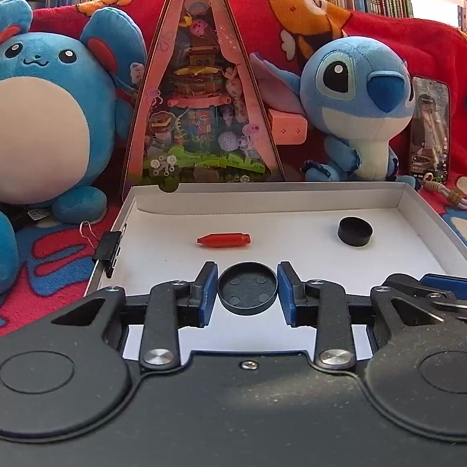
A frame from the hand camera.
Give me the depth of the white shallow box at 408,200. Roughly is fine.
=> 31 centimeters
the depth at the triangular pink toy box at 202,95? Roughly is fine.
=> 28 centimeters
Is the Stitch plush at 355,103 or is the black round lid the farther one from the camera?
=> the Stitch plush
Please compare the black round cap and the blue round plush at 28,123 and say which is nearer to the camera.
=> the blue round plush
